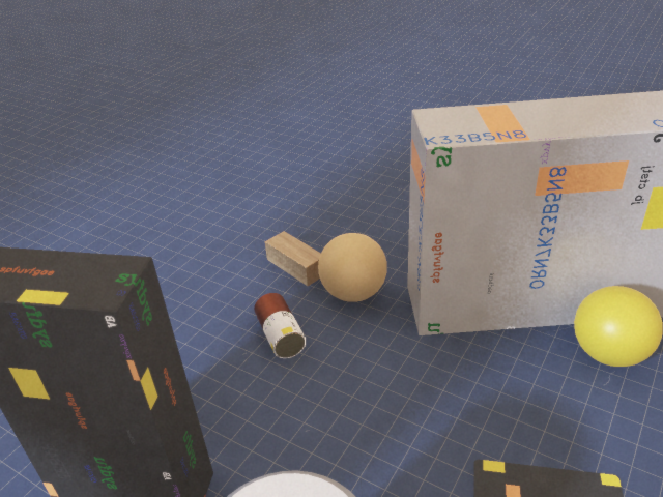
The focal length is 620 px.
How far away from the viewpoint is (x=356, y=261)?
487mm

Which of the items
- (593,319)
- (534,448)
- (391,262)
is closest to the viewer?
(534,448)

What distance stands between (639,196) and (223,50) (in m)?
0.80

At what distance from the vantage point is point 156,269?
0.57m

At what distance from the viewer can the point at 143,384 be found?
0.960ft

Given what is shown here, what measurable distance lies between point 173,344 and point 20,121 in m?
0.68

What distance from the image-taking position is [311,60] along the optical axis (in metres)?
0.98

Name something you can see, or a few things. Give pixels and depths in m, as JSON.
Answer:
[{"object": "block", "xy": [293, 257], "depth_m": 0.542}, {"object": "battery", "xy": [280, 325], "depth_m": 0.467}, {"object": "ball", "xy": [352, 267], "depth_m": 0.486}, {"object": "box", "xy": [83, 370], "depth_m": 0.292}]

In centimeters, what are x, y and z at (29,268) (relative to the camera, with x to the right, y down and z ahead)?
(-14.1, 0.9, 29.0)

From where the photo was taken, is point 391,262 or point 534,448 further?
point 391,262

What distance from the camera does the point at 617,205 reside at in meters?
0.42

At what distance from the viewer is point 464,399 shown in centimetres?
43.6

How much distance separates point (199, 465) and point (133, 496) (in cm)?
4.0

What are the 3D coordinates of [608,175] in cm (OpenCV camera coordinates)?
(18.0, -4.7, 40.8)

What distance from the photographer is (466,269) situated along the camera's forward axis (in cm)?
44.9

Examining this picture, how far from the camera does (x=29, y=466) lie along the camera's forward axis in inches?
16.14

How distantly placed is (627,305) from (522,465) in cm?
12.9
